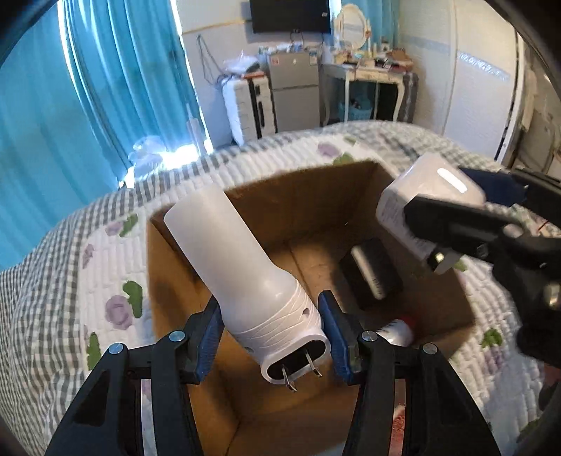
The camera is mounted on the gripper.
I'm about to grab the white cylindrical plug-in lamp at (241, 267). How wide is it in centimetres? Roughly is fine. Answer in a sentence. The physical width of the white cylindrical plug-in lamp at (241, 267) comes out to 3 cm.
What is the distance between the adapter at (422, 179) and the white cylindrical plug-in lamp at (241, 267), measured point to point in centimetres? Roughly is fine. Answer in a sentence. As the crow flies, the adapter at (422, 179) to the white cylindrical plug-in lamp at (241, 267) is 9 cm.
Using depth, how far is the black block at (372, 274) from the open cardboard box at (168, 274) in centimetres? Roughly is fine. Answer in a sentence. The direct distance between the black block at (372, 274) and the open cardboard box at (168, 274) works out to 19 cm.
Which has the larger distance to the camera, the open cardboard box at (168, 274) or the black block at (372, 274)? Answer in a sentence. Given the open cardboard box at (168, 274) and the black block at (372, 274), the farther one from the lens is the black block.
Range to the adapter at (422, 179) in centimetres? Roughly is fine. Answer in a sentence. From the lens, the adapter at (422, 179) is about 8 cm away.
